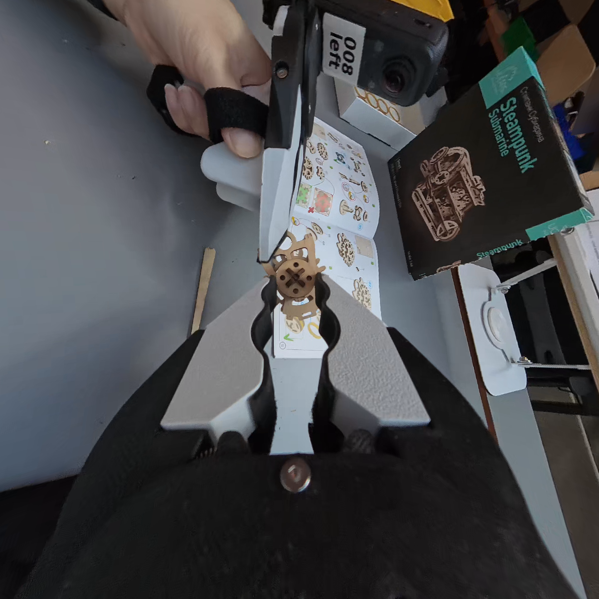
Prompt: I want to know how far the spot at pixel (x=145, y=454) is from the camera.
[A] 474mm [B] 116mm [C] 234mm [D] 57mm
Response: [D] 57mm

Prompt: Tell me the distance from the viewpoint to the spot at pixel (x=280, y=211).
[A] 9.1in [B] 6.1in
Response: [B] 6.1in

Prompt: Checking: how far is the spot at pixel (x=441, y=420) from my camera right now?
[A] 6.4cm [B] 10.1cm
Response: [A] 6.4cm

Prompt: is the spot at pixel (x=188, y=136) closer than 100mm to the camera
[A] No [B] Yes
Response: [A] No

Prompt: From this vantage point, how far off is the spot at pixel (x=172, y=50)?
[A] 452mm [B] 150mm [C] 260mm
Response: [B] 150mm

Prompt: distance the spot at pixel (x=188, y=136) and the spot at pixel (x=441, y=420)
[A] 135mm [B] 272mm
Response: [B] 272mm

